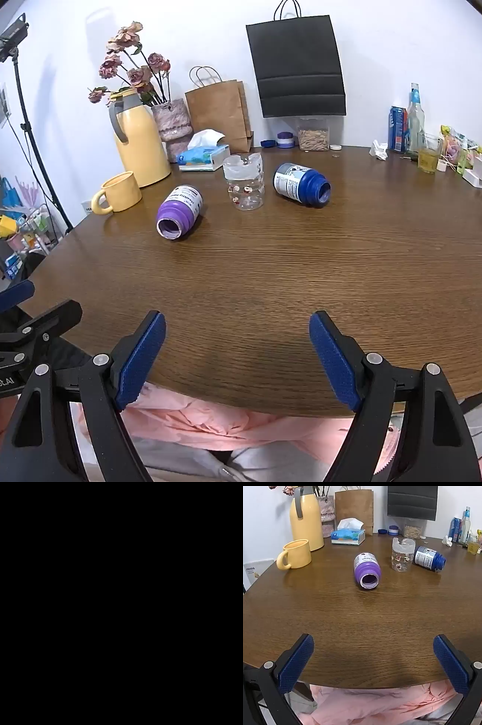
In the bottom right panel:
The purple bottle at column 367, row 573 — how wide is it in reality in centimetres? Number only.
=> 6.2
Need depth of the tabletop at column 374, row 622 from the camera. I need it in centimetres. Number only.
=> 26.3
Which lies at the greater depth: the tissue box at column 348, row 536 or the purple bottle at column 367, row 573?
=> tissue box
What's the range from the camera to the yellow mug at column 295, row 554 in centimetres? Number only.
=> 39.8
